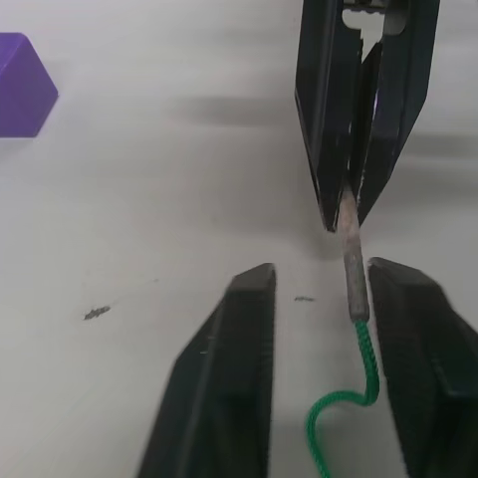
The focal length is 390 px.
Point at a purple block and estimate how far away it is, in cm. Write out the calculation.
Pixel: (12, 89)
Opposite edges: (13, 33), (13, 136)
Span in the image = 136 - 33 = 103 px
Real span ≈ 4.0 cm
Distance from the camera = focal length * real span / span in the image = 390 * 4.0 / 103 = 15.1 cm
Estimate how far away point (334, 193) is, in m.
0.104
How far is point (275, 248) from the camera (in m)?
0.127
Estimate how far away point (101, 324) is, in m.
0.115
